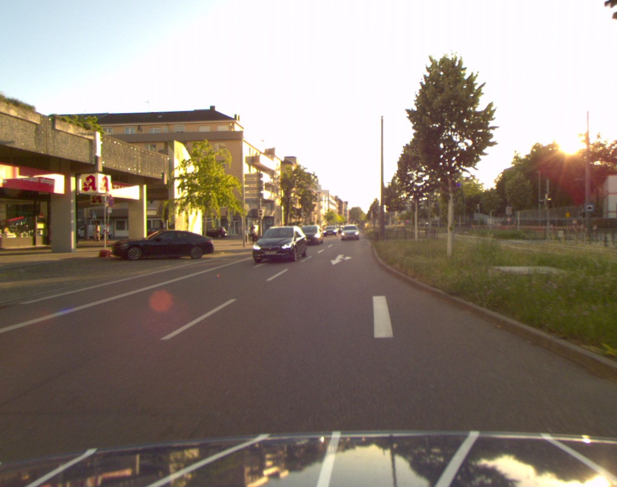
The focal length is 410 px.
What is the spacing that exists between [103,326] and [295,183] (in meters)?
71.4

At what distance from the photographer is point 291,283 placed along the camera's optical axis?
11633 millimetres

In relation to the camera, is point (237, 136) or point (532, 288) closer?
point (532, 288)

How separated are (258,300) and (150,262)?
39.2ft

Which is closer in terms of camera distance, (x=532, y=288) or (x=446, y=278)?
(x=532, y=288)

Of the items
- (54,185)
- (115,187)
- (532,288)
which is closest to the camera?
(532,288)

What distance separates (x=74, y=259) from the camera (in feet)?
67.2

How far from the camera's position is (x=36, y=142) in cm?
1888

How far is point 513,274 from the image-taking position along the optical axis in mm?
8601

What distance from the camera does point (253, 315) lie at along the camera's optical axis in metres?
7.76

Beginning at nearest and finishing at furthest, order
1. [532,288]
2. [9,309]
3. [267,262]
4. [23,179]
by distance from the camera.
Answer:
[532,288]
[9,309]
[267,262]
[23,179]

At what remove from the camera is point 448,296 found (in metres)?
7.41

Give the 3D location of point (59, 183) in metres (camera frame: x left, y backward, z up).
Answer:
(12.94, -22.34, 3.18)

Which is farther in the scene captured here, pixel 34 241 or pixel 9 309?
pixel 34 241

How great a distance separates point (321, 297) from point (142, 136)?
60.0 m

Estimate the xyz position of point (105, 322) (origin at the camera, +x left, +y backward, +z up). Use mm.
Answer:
(3744, -7985, -1459)

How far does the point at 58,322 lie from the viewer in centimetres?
823

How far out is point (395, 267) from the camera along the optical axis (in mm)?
12689

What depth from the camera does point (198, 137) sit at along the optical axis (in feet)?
197

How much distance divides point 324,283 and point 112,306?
5.17 meters

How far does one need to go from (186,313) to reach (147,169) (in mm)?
21977

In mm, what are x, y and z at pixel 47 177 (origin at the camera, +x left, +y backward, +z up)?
(13055, -21523, 3382)

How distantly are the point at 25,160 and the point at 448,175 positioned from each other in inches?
890
